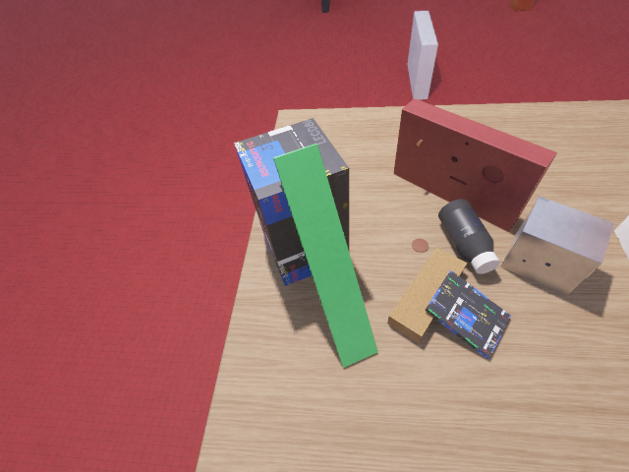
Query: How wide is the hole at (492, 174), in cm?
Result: 2.8 cm.
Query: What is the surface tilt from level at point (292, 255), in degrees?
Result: 90°.
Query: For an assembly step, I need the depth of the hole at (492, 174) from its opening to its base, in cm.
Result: 0.6 cm.
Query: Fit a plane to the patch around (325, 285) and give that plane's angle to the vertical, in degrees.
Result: 36°.
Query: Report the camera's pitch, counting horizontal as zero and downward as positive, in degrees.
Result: 53°.
